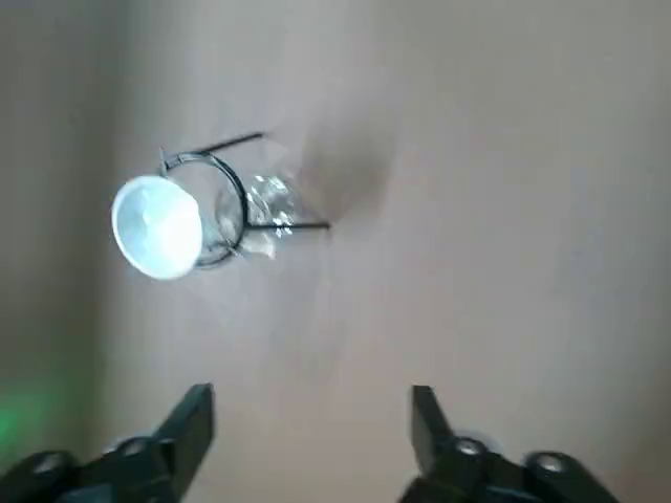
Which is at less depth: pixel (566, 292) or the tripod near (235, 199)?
Pixel (566, 292).

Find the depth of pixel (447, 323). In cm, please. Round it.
38 cm.

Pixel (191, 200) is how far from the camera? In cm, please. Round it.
24 cm.

